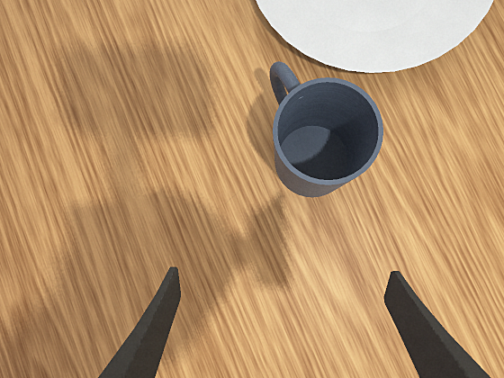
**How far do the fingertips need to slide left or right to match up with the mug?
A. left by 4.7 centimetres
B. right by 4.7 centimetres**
B

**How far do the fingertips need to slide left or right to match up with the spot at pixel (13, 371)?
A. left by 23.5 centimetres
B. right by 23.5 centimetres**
A

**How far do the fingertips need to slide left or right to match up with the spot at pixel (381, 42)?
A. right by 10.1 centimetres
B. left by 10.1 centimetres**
A

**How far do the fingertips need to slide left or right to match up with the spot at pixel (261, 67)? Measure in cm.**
left by 0.9 centimetres

